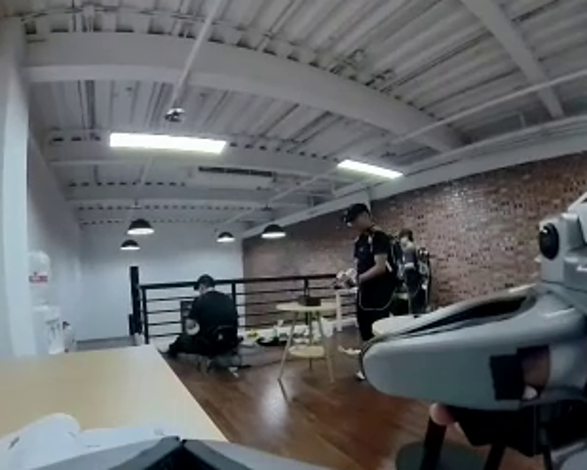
pixel (253, 379) behind the book @ (37, 438) (depth): 2.43m.
pixel (198, 191) behind pixel (185, 349) (depth): 2.16m.
pixel (399, 193) behind pixel (69, 97) (depth): 3.32m.
